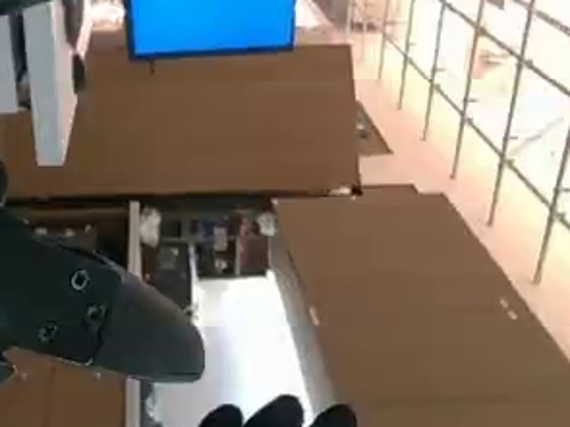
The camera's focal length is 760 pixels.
> Which is at less depth: point 196,41 or point 501,80? Format: JSON
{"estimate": "point 196,41"}
> How far does point 540,53 lie from the point of view of this shot, in meters? Format: JSON
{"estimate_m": 4.05}
> Please give distance of point 234,114 from point 501,80. (Unit: meters) Format: JSON
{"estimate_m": 1.56}
> Q: distance between point 196,41 and point 555,159, in meters? Format: JSON
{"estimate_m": 2.92}
> How far off is point 259,169 from whoever took this picture, in meters? Format: JSON
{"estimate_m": 3.65}
> Could you estimate how far point 555,159 is from the camera, in meters? Format: JSON
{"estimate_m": 4.01}
> how far is point 540,53 from point 259,169 in real life
(Unit: meters) Format: JSON
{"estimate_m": 1.58}
